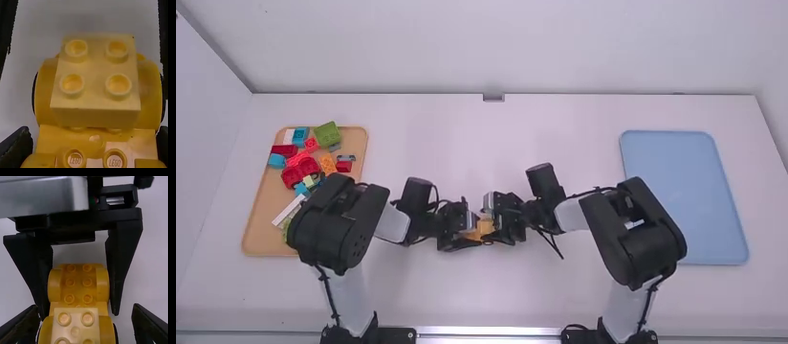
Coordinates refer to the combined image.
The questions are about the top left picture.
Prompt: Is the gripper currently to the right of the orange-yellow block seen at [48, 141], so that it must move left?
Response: Yep

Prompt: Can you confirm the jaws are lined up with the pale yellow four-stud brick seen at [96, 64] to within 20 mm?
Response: Nope

